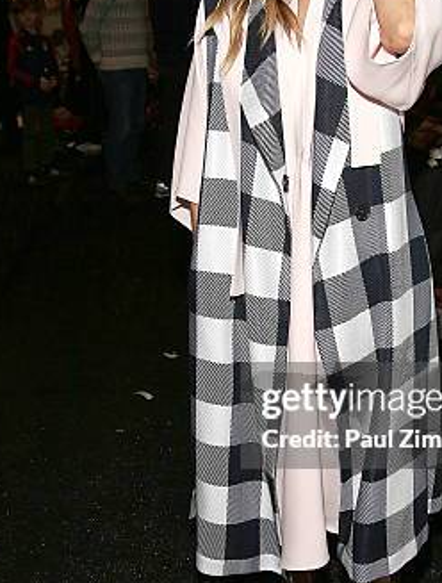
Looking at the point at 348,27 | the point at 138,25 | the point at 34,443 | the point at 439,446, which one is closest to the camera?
the point at 348,27

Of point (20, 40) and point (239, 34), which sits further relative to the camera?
point (20, 40)

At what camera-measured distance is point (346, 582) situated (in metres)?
2.34

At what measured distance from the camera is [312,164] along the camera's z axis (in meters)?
1.74

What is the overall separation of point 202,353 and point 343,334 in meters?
0.28

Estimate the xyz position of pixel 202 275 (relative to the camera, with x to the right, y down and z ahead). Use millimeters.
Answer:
(-35, -31, 1866)

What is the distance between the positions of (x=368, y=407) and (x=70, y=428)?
1553mm

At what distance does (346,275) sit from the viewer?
1785 millimetres

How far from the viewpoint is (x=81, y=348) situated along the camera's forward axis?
3870mm

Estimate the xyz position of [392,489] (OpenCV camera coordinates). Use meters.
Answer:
(0.34, 0.39, 1.93)

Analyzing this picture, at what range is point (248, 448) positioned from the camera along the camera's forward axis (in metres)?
1.96

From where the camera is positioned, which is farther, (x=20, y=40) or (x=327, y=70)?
(x=20, y=40)

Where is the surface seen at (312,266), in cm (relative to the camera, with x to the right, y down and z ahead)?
(17, -5, 179)

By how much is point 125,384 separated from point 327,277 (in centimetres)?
185

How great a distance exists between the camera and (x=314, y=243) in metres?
1.77

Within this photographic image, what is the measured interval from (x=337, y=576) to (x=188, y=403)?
106 cm

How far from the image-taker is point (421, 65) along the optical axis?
1634 millimetres

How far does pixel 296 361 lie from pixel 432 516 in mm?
682

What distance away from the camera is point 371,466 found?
6.24ft

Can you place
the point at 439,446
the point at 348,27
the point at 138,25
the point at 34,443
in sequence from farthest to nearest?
the point at 138,25 > the point at 34,443 > the point at 439,446 > the point at 348,27

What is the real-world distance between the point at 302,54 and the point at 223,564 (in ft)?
3.42

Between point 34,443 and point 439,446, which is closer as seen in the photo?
point 439,446

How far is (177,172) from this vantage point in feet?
6.29
